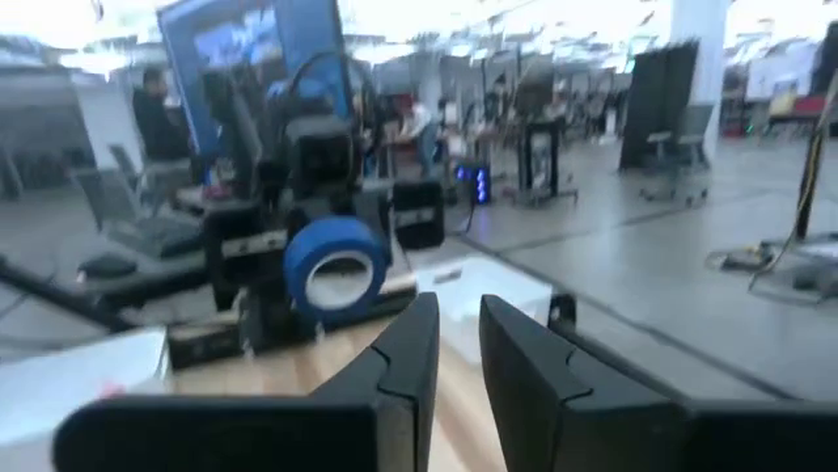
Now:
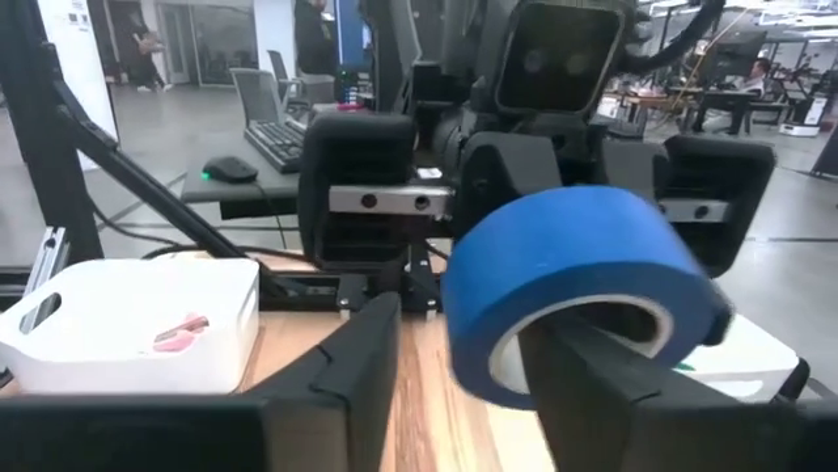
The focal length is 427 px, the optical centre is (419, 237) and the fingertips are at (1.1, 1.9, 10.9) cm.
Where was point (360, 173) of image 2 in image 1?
[236, 233]
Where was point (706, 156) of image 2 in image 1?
[408, 190]
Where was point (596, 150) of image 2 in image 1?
[352, 198]
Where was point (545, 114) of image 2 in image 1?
[326, 185]
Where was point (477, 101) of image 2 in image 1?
[291, 184]
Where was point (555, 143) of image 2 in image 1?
[332, 199]
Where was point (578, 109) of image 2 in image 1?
[344, 179]
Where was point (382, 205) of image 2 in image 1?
[251, 249]
